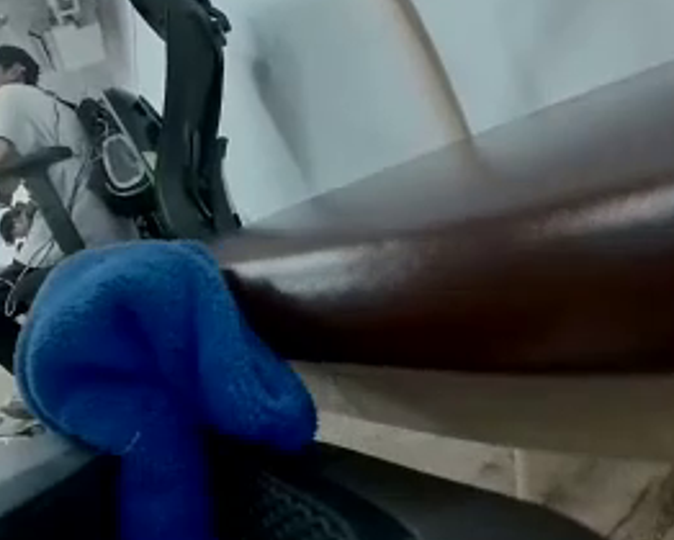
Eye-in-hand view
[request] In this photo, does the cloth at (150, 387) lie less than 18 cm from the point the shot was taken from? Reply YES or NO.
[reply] YES
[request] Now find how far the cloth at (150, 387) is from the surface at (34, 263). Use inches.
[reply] 39.2 in
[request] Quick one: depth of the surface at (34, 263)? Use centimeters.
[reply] 78.1 cm
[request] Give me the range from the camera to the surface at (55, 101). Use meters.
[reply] 0.826 m
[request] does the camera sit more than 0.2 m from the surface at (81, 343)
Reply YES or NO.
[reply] NO
